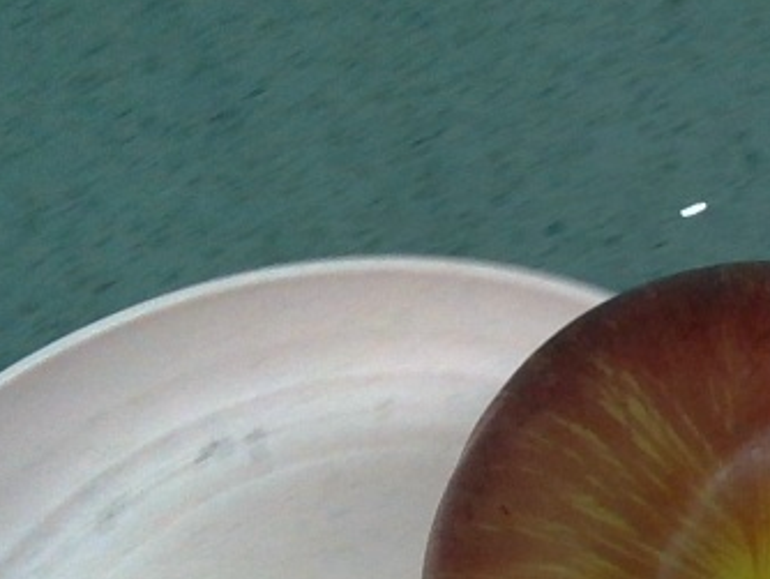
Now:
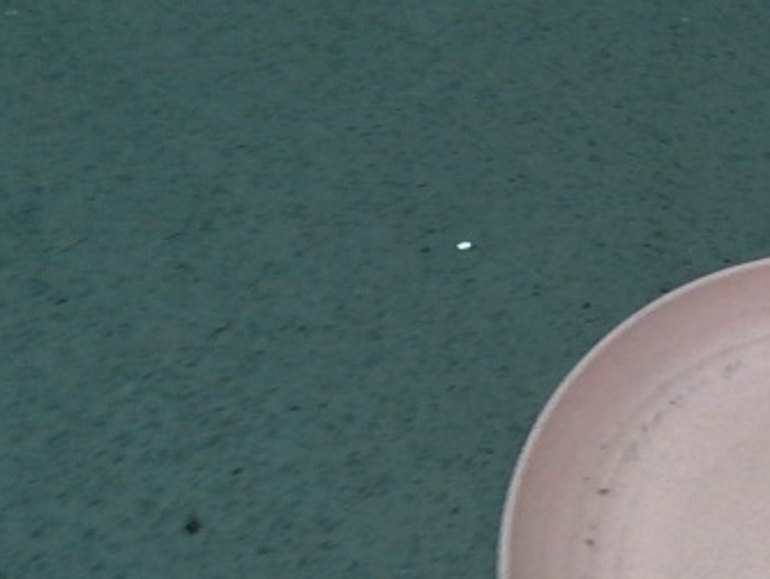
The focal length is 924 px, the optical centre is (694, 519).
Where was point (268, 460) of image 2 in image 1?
out of view
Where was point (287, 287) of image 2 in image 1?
out of view
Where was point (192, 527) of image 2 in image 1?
out of view
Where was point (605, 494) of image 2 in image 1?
out of view
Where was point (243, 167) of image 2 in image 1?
out of view
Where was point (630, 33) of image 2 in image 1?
out of view
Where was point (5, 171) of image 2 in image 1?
out of view
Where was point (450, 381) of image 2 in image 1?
out of view
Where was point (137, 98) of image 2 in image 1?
out of view
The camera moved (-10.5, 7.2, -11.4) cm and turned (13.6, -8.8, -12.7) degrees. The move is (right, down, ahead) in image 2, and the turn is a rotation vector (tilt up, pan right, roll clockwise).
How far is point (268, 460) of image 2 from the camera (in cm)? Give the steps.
In image 1: out of view, so can't triangulate
Depth ≈ 29.4 cm
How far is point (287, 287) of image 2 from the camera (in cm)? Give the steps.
In image 1: out of view, so can't triangulate
Depth ≈ 33.1 cm
